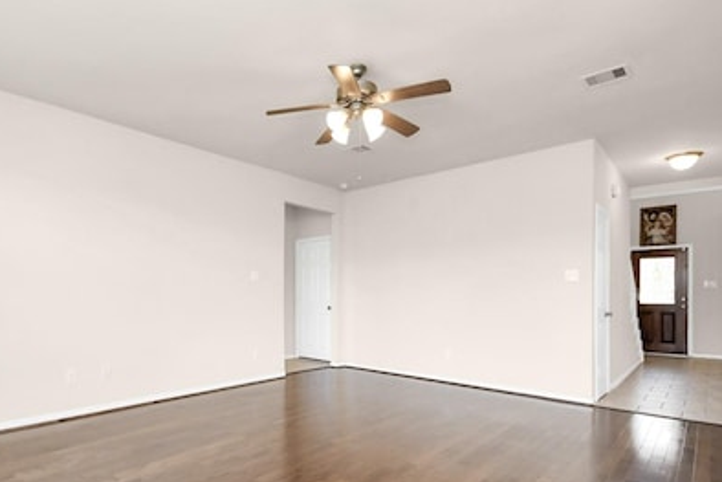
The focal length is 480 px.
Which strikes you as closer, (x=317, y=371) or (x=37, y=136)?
(x=37, y=136)

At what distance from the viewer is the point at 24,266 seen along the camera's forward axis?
3551 mm

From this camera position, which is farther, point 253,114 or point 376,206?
point 376,206

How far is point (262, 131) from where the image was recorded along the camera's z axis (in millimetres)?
4592

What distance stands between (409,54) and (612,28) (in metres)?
1.15

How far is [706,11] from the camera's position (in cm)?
303

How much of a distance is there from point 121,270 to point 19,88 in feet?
5.42

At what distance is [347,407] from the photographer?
438 cm

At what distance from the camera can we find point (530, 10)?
114 inches

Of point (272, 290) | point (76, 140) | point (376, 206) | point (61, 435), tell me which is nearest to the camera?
point (61, 435)

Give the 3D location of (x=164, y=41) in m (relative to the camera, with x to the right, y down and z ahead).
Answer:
(-1.24, -1.22, 2.99)

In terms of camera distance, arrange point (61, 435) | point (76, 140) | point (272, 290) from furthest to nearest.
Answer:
point (272, 290)
point (76, 140)
point (61, 435)

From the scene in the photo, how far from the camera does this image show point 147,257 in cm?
446

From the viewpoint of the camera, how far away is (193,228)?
16.2ft

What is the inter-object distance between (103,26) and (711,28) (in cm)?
354

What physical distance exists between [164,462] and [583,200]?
4561mm

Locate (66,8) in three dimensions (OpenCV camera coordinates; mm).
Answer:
(-1640, -1275, 2615)

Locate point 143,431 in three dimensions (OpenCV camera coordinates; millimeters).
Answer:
(-1710, 1497, 3407)

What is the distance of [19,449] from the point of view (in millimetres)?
2892

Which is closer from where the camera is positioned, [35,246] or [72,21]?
[72,21]

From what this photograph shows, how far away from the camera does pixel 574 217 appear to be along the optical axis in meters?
5.22

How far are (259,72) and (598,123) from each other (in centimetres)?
314

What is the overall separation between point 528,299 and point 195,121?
390 cm
